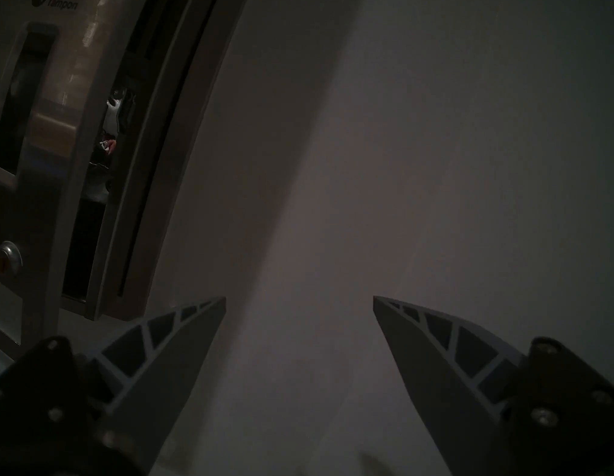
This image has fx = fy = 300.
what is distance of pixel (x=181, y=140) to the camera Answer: around 24.5 cm
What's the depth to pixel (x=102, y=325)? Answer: around 27.9 cm
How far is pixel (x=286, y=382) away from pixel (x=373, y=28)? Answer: around 38.8 cm
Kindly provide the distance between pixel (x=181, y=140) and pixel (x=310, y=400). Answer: around 32.2 cm
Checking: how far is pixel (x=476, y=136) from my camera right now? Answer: around 28.5 cm
